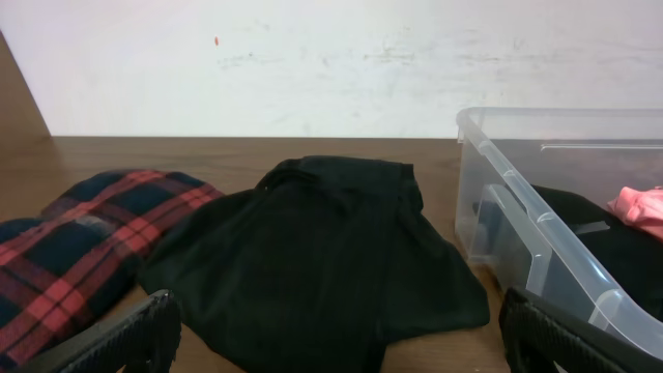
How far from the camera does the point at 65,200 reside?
0.352m

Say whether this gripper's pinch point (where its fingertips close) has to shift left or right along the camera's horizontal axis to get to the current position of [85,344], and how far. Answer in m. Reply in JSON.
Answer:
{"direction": "left", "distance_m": 0.048}

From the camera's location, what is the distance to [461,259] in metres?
0.290

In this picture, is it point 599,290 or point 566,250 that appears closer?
point 599,290

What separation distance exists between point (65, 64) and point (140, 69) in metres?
0.129

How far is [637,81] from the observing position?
1.745 feet

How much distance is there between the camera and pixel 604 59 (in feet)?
1.700

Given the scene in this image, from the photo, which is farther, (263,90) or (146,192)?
(263,90)

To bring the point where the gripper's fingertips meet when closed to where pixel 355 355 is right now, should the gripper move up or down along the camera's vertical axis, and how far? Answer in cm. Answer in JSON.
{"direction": "down", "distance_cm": 7.7}

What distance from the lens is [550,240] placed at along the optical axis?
180 mm

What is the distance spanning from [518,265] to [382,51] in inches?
15.44

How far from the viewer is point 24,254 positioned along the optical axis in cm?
27.0

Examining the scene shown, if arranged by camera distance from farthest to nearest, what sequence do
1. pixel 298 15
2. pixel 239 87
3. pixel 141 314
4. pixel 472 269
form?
1. pixel 239 87
2. pixel 298 15
3. pixel 472 269
4. pixel 141 314

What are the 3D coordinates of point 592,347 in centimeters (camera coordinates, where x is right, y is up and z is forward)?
(4.7, -2.9, 6.0)

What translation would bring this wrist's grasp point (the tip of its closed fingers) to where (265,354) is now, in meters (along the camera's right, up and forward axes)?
(-0.044, -0.077, 0.127)

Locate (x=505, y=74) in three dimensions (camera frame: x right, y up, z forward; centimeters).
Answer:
(27.5, 18.2, 53.6)

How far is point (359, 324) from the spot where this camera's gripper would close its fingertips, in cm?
15.5

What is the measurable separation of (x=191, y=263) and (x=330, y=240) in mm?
120

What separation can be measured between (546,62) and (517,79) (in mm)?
46

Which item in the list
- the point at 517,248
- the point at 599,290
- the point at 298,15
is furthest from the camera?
the point at 298,15

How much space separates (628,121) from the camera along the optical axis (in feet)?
1.115

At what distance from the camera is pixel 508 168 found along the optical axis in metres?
0.236

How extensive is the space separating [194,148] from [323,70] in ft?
0.847

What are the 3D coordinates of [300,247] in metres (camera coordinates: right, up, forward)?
(-0.029, -0.052, 0.295)

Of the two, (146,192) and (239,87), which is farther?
(239,87)

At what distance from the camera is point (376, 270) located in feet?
0.904

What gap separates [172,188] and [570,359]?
390mm
